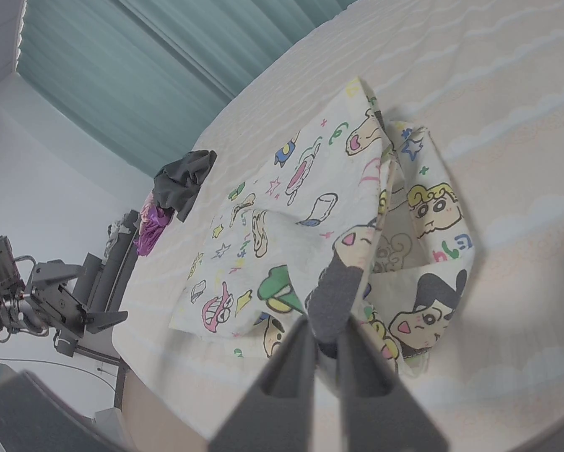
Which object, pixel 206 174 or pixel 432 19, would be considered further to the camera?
pixel 206 174

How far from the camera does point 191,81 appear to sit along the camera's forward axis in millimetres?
1454

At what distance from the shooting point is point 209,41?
1.187m

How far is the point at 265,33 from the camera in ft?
3.654

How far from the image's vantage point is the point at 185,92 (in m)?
1.542

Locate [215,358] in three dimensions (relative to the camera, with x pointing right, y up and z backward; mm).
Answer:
(-77, -146, -225)

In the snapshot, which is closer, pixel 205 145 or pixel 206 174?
pixel 206 174

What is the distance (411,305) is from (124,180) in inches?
114.86

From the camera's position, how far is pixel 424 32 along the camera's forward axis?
0.201 metres

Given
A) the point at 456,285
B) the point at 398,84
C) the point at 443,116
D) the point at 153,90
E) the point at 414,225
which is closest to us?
the point at 456,285

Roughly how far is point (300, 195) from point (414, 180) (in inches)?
3.39

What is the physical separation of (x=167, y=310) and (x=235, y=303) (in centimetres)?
33.0

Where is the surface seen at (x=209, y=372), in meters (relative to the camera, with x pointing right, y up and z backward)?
(-0.085, -0.164, -0.221)

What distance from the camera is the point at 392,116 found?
186 mm

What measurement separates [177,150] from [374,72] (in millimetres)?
2278

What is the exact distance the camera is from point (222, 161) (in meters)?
0.580

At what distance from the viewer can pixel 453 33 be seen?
0.520ft

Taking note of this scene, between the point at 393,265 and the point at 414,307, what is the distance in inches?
1.18

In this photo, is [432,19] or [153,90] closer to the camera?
[432,19]

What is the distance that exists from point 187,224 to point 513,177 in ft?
1.946

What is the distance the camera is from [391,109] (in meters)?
0.191

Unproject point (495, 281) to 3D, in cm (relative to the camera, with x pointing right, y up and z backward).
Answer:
(10.5, -3.2, -7.7)

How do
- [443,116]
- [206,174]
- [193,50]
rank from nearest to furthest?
[443,116] → [206,174] → [193,50]
